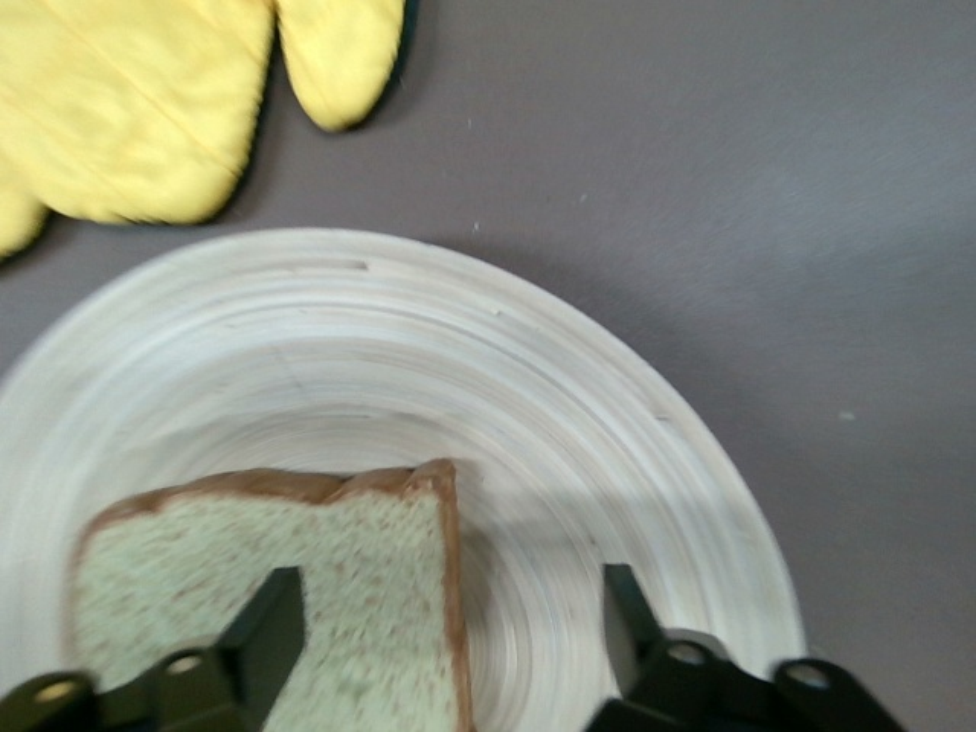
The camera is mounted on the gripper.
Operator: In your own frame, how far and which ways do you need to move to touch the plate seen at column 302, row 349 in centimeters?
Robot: left by 5.6, up by 6.1, forward by 5.4
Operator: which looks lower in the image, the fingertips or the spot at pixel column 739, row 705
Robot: the spot at pixel column 739, row 705
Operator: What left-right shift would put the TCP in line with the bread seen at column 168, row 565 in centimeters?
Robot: left by 9.9
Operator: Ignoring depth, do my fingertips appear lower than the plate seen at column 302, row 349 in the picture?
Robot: yes
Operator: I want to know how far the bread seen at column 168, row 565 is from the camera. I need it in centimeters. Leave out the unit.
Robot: 19.9
